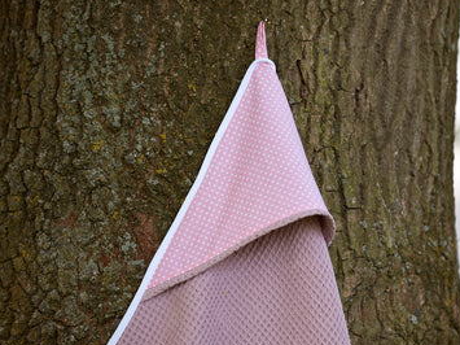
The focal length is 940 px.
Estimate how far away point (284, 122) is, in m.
1.020
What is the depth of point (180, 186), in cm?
102.4
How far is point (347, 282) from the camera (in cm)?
107.9
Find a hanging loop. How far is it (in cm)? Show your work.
Location: (261, 42)
Endpoints: (261, 21), (261, 57)
Size in the image = 57 − 21 = 36 px
Actual size ≈ 4.0 cm
Distance from the camera = focal length × actual size ÷ size in the image = 940 × 4.0 ÷ 36 = 104.4 cm
